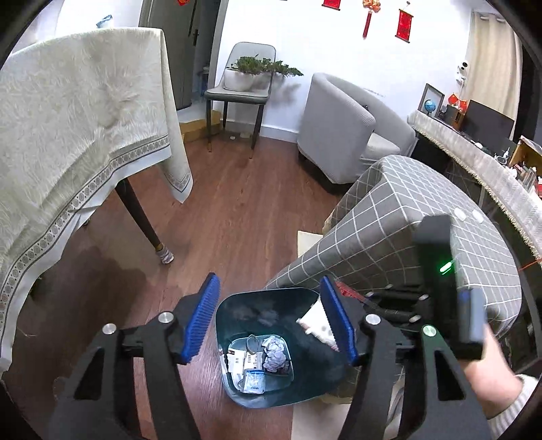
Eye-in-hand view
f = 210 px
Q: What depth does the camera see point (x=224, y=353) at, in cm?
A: Around 49.7 cm.
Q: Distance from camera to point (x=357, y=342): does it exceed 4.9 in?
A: no
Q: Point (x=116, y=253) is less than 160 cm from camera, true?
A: yes
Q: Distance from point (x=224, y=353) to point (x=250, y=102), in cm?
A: Looks like 127.0 cm.
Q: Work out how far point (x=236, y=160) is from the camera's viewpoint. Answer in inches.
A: That's 51.4 in.
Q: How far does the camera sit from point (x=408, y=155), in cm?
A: It's roughly 137.7 cm from the lens.
